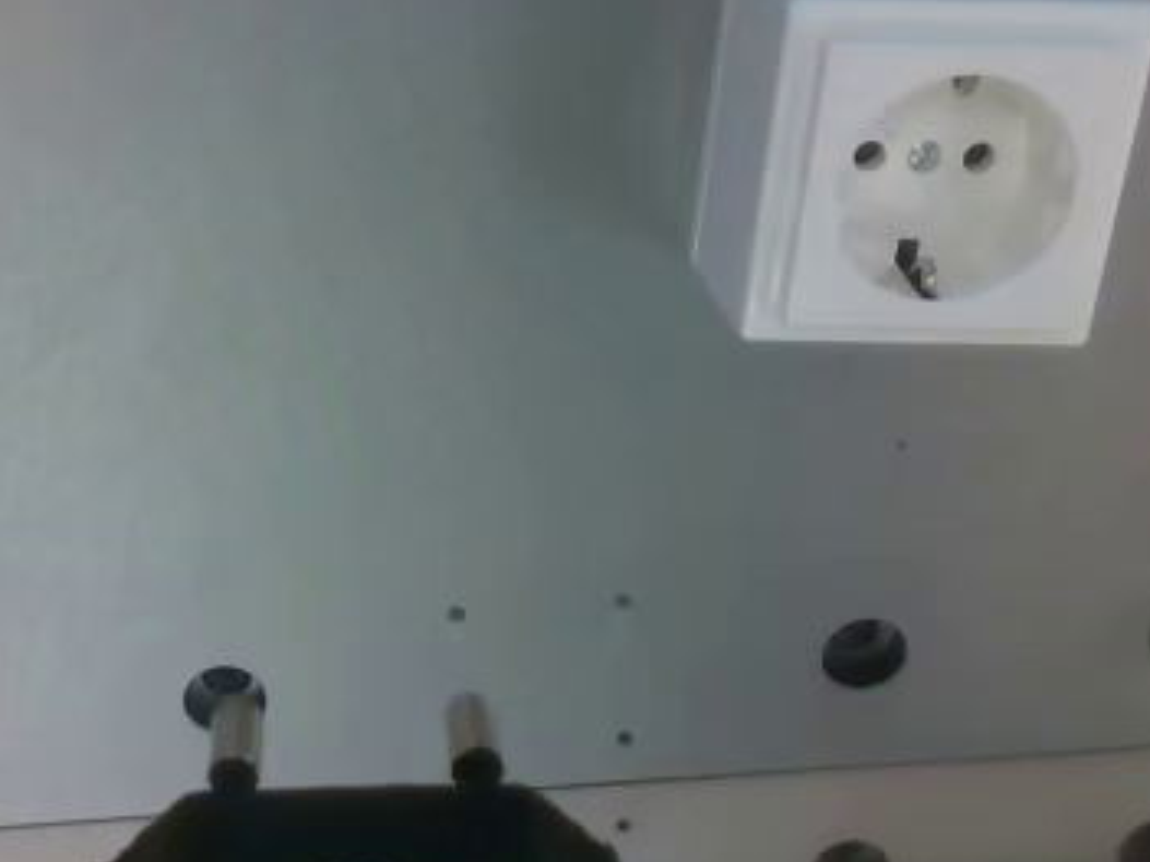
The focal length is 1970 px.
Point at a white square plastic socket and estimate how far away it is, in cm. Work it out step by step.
Pixel: (922, 96)
Edges: (708, 132), (1131, 143)
Size in the image = √((1131 − 708)² + (143 − 132)²) = 423 px
Actual size ≈ 7.3 cm
Depth = focal length × actual size ÷ size in the image = 1970 × 7.3 ÷ 423 = 34.0 cm
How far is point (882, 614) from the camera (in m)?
0.43
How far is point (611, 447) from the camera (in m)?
0.41
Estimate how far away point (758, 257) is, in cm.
34.2
